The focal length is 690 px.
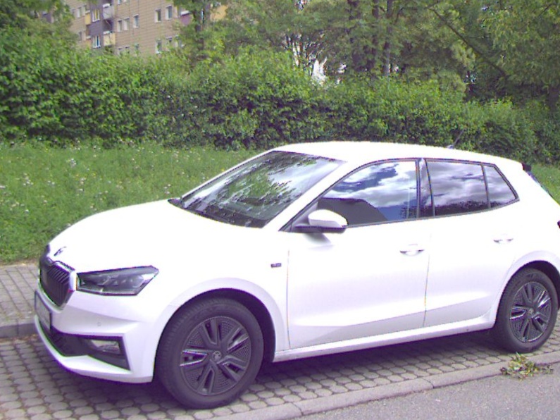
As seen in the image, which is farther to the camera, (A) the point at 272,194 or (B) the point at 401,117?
(B) the point at 401,117

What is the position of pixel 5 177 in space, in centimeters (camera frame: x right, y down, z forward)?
(-318, -38, 813)

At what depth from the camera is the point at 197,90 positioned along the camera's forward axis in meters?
11.6

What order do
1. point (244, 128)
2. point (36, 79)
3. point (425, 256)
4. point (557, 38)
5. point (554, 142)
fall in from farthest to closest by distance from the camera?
point (554, 142) → point (244, 128) → point (36, 79) → point (557, 38) → point (425, 256)

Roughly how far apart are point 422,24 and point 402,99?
8.75m

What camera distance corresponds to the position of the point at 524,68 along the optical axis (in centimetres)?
865

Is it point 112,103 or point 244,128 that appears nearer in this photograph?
point 112,103

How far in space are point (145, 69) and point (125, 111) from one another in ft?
2.45

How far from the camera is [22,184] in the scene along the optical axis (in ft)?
26.4

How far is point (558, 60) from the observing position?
8.53 metres

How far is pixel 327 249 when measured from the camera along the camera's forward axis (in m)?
4.27

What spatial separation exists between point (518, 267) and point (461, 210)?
2.28 ft

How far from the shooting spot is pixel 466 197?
16.1 ft

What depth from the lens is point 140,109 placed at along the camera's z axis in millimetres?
10955

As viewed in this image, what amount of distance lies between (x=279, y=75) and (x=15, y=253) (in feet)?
21.6

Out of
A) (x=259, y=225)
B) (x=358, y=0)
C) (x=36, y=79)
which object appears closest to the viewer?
(x=259, y=225)

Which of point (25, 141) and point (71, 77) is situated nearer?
point (25, 141)

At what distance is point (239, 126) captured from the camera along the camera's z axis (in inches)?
467

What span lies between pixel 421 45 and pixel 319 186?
2282 centimetres

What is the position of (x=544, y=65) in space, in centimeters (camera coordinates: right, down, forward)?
(323, -170, 832)

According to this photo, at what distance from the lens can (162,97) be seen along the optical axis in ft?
36.9

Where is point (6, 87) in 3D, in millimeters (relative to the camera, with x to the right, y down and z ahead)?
(-3867, -1680, 9804)

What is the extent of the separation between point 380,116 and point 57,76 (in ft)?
21.5
